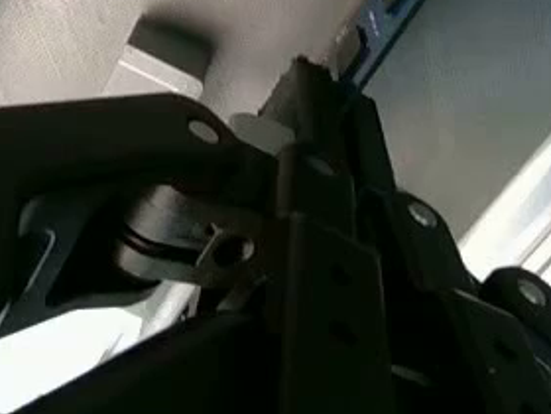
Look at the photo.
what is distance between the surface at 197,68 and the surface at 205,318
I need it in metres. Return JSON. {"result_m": 0.078}
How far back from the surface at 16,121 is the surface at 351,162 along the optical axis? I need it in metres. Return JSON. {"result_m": 0.044}
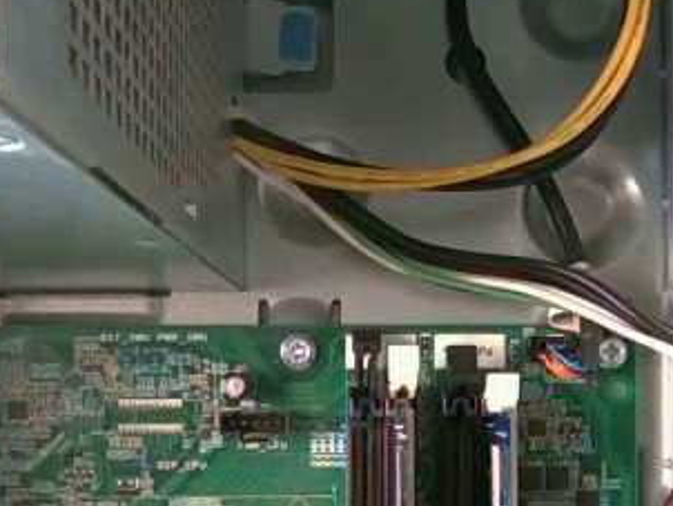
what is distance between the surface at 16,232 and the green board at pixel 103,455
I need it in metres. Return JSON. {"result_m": 0.087}
